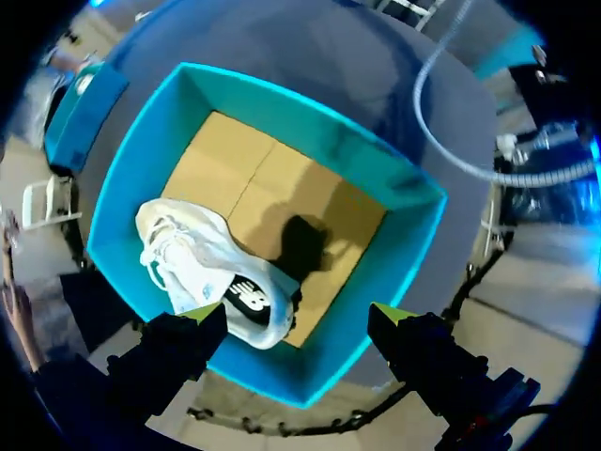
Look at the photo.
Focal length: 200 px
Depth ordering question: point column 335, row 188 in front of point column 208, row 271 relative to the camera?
no
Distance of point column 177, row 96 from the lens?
about 19.7 cm
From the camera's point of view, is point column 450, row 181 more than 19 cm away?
yes
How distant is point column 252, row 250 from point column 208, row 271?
about 10.3 cm
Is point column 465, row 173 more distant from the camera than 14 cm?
yes
